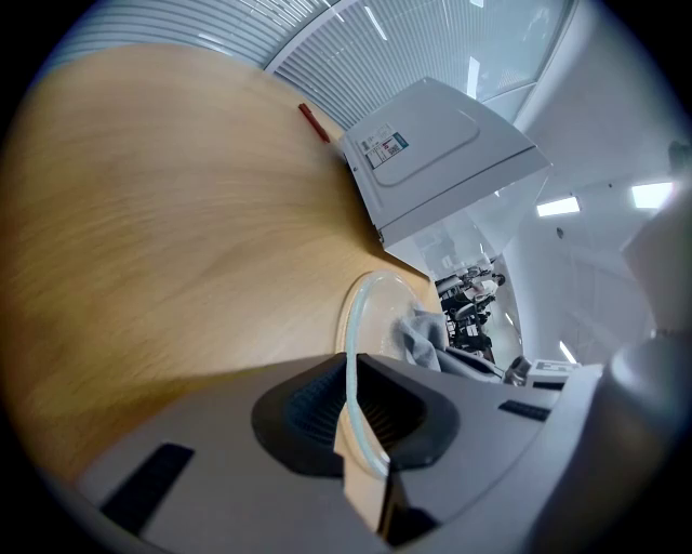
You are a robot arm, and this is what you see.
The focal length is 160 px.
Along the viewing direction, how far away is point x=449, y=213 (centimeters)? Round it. 16 centimeters.
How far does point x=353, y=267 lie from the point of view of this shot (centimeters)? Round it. 18 centimeters.
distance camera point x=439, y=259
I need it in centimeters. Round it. 32 centimeters.
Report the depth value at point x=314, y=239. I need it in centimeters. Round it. 15 centimeters.
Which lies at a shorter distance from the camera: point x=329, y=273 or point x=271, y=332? Point x=271, y=332.
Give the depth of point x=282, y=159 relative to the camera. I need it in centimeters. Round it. 16 centimeters.
